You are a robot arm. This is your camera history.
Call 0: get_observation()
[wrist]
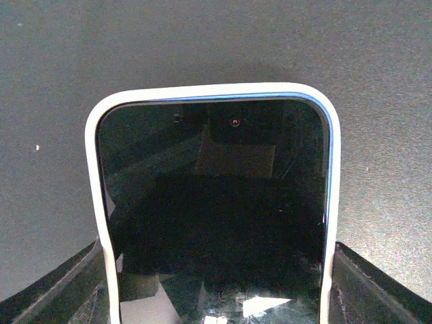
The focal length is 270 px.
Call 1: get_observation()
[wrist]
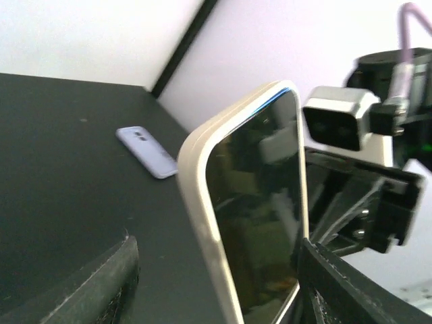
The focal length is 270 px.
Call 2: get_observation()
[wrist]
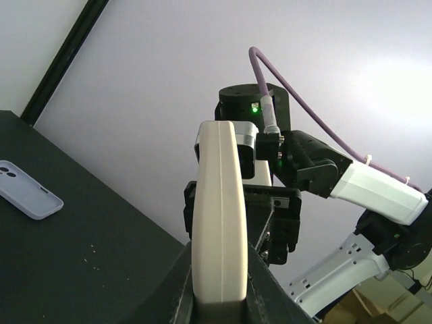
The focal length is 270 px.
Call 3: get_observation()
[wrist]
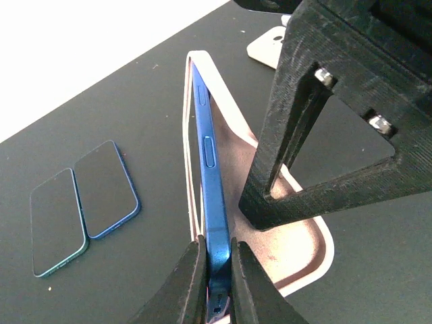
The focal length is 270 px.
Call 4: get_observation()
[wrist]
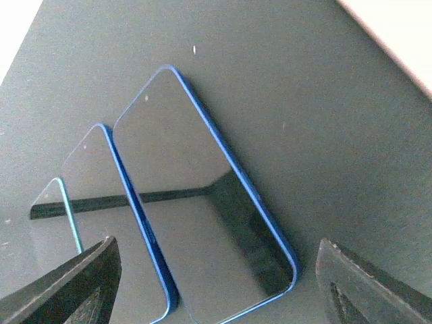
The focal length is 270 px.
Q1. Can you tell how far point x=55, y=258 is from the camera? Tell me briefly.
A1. Point x=55, y=258 has a depth from the camera of 22.9 cm.

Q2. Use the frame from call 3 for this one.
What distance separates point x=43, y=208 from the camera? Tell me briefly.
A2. The picture puts point x=43, y=208 at a depth of 36.0 cm.

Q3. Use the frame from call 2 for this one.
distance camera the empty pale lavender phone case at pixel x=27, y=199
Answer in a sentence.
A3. Along the camera's viewing axis, the empty pale lavender phone case at pixel x=27, y=199 is 49.5 cm out.

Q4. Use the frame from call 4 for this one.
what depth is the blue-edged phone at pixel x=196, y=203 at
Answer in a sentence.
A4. From the lens, the blue-edged phone at pixel x=196, y=203 is about 15.7 cm away.

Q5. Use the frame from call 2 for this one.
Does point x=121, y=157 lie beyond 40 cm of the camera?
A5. yes

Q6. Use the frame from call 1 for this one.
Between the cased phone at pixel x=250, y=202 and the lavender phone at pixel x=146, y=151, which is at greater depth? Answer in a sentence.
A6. Between the lavender phone at pixel x=146, y=151 and the cased phone at pixel x=250, y=202, the one that lies farther from the camera is the lavender phone.

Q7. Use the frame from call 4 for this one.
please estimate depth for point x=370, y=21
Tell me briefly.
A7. Looking through the camera, point x=370, y=21 is about 11.0 cm away.

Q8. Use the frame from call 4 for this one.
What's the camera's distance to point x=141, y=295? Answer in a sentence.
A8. From where the picture was taken, point x=141, y=295 is about 16.8 cm away.

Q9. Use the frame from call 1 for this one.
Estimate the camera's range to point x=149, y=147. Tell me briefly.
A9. Point x=149, y=147 lies at roughly 61.7 cm from the camera.

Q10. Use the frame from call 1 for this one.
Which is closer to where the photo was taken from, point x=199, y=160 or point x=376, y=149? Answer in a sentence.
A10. From the camera's viewpoint, the closer of point x=199, y=160 and point x=376, y=149 is point x=199, y=160.

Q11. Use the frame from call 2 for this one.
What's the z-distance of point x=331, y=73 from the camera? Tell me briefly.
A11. Measured from the camera, point x=331, y=73 is 67.9 cm away.

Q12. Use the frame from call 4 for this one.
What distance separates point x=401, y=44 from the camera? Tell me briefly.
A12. The range from the camera to point x=401, y=44 is 10.1 cm.

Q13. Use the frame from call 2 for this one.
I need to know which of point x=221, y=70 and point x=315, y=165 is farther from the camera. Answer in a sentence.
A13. Comparing how far point x=221, y=70 and point x=315, y=165 are from the camera, the farther is point x=221, y=70.

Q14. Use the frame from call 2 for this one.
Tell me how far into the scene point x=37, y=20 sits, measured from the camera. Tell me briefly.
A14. The distance between the lens and point x=37, y=20 is 60.0 cm.

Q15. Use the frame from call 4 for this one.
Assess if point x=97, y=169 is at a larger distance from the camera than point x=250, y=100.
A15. yes

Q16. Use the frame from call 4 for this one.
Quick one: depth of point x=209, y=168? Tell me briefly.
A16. Looking through the camera, point x=209, y=168 is about 15.3 cm away.

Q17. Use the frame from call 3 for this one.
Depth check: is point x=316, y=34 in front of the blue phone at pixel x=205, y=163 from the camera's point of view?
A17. yes

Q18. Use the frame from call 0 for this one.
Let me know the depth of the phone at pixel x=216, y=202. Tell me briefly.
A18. The phone at pixel x=216, y=202 sits 8.2 cm from the camera.

